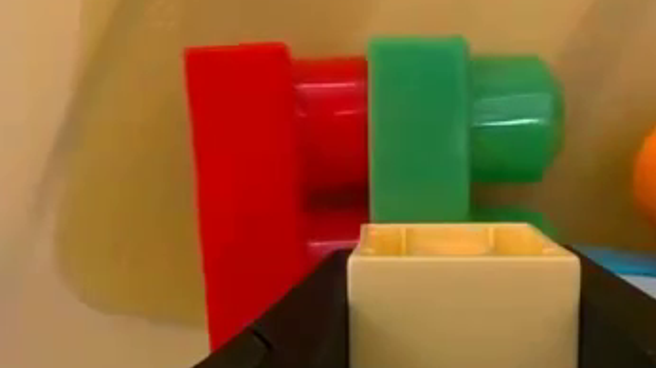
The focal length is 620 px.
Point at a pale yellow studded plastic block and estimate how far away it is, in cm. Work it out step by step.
Pixel: (463, 289)
Edges: (349, 309), (577, 309)
Size in pixels = 577 - 349 = 228 px
True size: about 3.2 cm
Depth = focal length * true size / size in pixels = 620 * 3.2 / 228 = 8.7 cm
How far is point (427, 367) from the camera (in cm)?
8.5
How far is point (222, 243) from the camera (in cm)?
11.6
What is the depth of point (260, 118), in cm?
11.3
